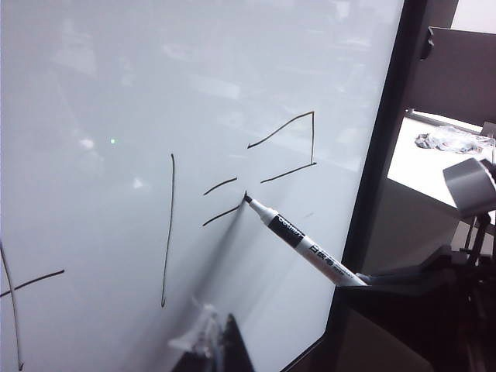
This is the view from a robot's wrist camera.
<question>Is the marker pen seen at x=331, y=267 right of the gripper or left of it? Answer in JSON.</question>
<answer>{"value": "right"}</answer>
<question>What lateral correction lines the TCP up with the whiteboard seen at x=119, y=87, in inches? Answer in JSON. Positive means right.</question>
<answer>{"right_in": -2.6}</answer>
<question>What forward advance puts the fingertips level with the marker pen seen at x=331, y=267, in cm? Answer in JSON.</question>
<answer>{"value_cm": 14.5}</answer>
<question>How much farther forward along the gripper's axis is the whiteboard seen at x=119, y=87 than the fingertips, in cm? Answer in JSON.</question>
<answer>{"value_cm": 12.8}</answer>
